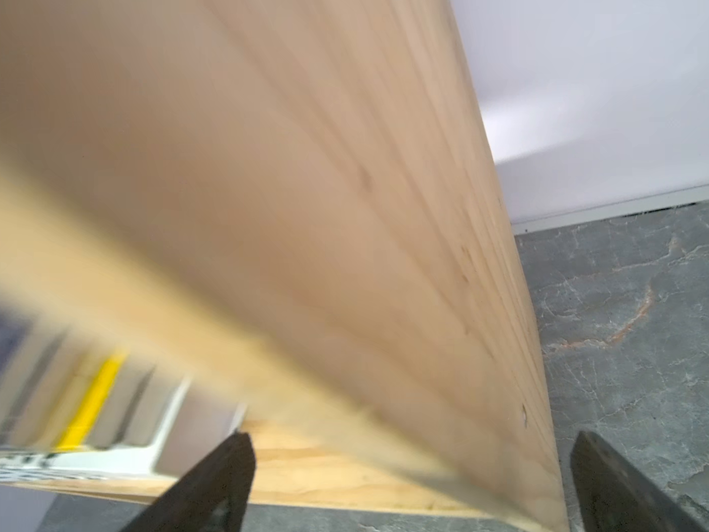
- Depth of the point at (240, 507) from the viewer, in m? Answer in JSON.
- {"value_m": 0.101}
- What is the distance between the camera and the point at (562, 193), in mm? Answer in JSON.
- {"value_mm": 409}
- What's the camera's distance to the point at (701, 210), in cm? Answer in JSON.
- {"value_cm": 32.6}
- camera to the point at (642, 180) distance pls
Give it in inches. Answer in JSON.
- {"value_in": 14.5}
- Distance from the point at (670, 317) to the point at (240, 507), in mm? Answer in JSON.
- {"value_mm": 396}
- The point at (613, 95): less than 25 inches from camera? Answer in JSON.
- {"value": true}
